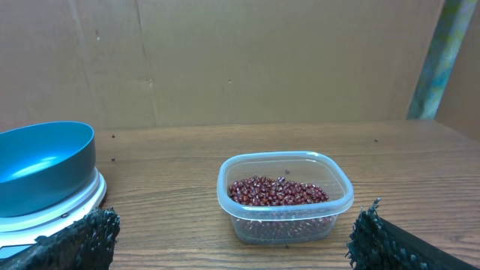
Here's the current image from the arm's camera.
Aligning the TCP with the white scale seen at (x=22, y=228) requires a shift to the left.
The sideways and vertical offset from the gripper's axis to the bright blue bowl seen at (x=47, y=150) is 31.3 cm left and 11.7 cm down.
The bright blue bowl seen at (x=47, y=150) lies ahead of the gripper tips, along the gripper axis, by 27.3 cm.
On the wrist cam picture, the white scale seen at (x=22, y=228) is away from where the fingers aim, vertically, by 15.1 cm down.
